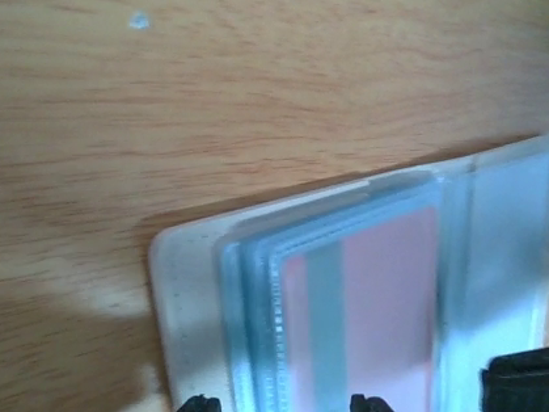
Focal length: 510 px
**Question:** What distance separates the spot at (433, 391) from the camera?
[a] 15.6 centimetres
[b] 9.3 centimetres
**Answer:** a

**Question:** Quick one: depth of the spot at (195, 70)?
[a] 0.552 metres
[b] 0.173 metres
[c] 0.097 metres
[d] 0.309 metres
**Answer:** c

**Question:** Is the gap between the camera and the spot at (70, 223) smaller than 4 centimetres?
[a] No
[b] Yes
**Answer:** a

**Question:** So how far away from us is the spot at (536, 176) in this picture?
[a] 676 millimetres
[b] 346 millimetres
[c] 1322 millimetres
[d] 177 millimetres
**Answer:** d

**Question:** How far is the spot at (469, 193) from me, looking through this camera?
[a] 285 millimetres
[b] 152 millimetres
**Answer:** b

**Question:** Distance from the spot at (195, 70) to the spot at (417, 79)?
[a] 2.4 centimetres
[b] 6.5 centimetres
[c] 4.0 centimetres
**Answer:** b

